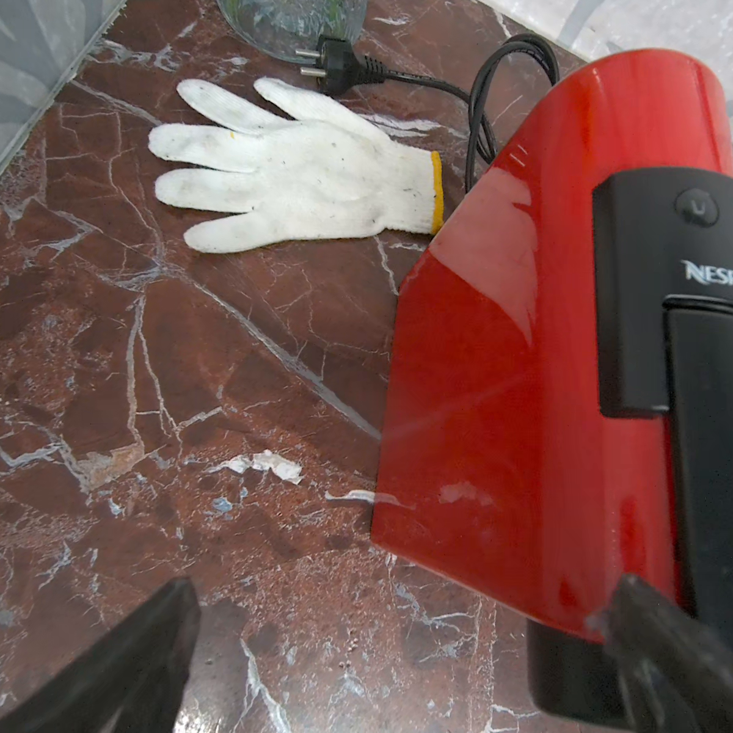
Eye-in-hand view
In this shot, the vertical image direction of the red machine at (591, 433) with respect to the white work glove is down.
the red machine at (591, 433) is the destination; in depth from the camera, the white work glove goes closer
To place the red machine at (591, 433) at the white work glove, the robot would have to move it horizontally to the left in the image.
